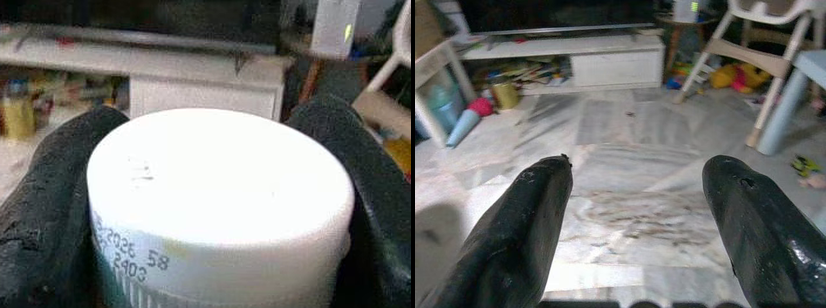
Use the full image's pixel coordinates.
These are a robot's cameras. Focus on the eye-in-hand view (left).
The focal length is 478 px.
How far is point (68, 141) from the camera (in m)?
0.079
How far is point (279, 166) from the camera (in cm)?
6.6
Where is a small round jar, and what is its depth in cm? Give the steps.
Location: (221, 228)
Endpoints: (95, 253), (344, 255)
Apparent size = √((344 − 95)² + (255 − 253)²) = 249 px
Physical size ≈ 3.2 cm
Depth = focal length × physical size ÷ apparent size = 478 × 3.2 ÷ 249 = 6.1 cm
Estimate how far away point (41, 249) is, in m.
0.058
